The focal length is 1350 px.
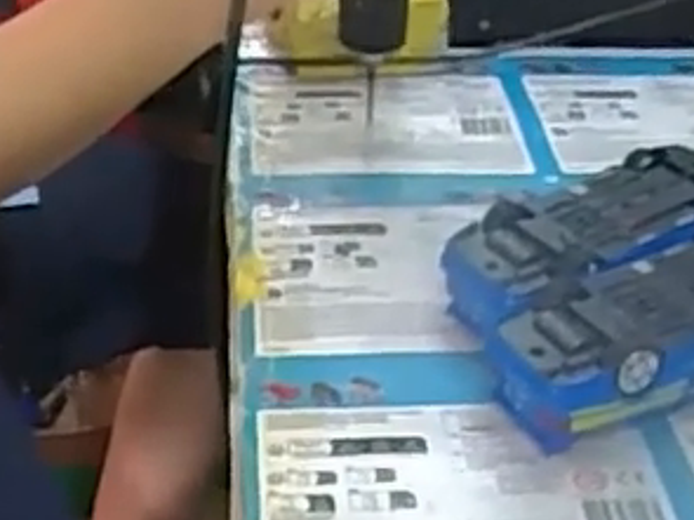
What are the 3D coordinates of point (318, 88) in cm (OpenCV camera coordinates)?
(-1.5, -9.0, 71.0)

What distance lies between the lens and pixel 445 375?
50.3 centimetres

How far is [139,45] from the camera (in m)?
0.580

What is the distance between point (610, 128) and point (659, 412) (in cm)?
24.6

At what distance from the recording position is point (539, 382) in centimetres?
45.2

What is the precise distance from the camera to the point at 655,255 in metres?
0.504

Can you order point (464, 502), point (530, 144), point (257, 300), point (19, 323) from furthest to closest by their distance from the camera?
point (19, 323), point (530, 144), point (257, 300), point (464, 502)

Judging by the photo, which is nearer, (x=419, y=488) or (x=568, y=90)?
(x=419, y=488)

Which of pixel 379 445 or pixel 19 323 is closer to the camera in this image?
pixel 379 445

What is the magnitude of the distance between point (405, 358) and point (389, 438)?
4.9 centimetres

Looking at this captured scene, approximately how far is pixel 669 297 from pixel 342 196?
0.183 m

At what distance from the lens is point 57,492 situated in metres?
0.791

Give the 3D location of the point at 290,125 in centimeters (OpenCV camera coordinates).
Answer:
(-2.8, -6.7, 67.7)

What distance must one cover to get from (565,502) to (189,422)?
651 millimetres

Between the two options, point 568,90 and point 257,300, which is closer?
point 257,300

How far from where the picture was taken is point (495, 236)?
51.7cm

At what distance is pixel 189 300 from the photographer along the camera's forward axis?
1.004 m

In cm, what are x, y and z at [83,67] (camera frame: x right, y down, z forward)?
(-11.2, -8.2, 57.1)

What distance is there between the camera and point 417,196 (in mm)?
618

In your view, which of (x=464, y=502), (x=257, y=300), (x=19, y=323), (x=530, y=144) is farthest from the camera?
(x=19, y=323)

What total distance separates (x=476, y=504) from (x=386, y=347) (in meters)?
0.093

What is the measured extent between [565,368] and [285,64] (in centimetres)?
32.7

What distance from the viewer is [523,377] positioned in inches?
18.01
